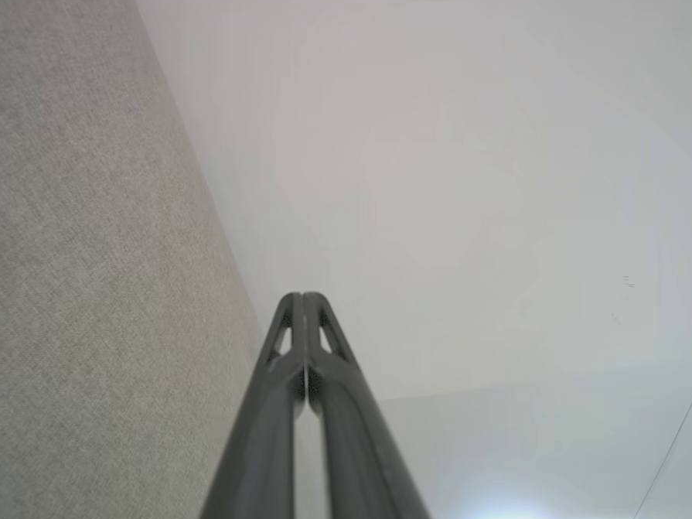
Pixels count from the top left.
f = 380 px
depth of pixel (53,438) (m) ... 0.16
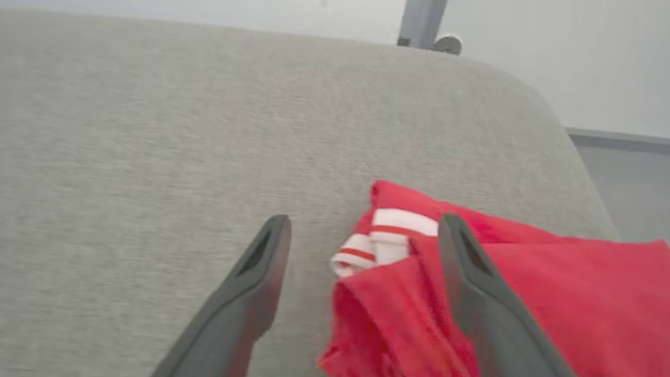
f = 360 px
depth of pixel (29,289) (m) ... 0.18
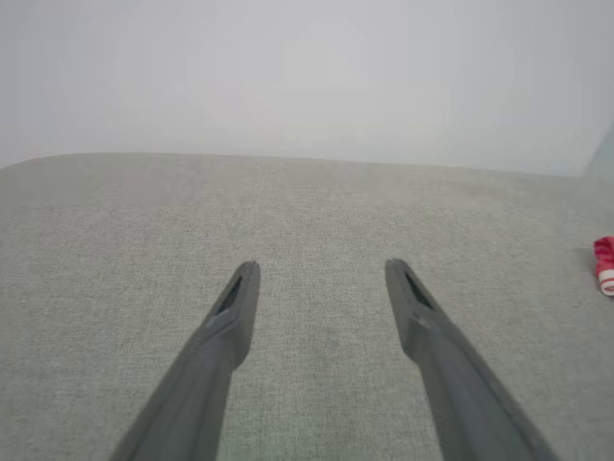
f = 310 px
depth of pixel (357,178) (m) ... 0.36
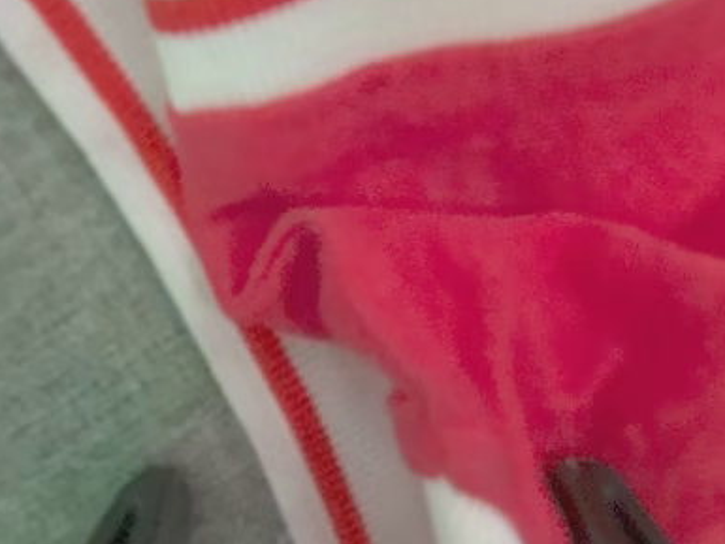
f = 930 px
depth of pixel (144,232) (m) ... 0.11
